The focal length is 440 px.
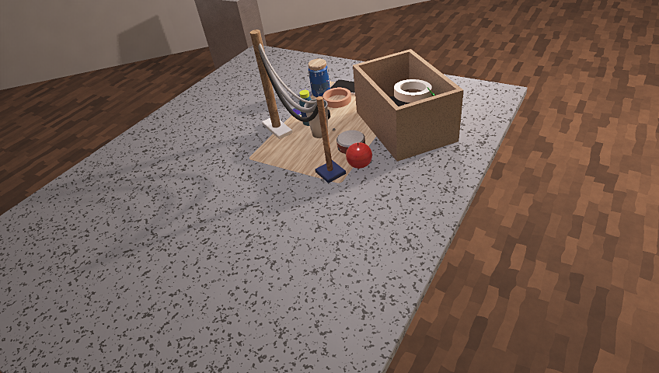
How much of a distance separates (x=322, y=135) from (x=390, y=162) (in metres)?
0.23

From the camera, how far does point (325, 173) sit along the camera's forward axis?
123.4cm

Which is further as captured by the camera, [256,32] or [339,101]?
[339,101]

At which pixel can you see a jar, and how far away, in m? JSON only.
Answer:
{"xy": [319, 77], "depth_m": 1.519}

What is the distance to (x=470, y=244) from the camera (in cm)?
206.8

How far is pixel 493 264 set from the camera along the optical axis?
6.459 feet

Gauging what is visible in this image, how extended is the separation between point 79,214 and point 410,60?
1085 mm

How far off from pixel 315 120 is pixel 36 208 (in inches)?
33.64

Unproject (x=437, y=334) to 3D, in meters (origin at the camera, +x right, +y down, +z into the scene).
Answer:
(0.429, 0.585, 1.750)

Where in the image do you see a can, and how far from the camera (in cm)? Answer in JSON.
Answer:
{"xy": [349, 140], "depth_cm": 130.5}

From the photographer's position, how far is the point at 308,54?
1857 millimetres

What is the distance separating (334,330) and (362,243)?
0.765 ft

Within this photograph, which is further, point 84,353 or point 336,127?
point 336,127

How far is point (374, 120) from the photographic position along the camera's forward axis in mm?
1332

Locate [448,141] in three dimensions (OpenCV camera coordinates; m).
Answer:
(0.346, -0.130, 1.285)

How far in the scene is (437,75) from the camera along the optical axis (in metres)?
1.27

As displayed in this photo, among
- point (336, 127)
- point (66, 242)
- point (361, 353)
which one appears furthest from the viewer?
point (336, 127)

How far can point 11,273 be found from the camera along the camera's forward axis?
110.7 centimetres

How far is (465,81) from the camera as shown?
1.55 metres
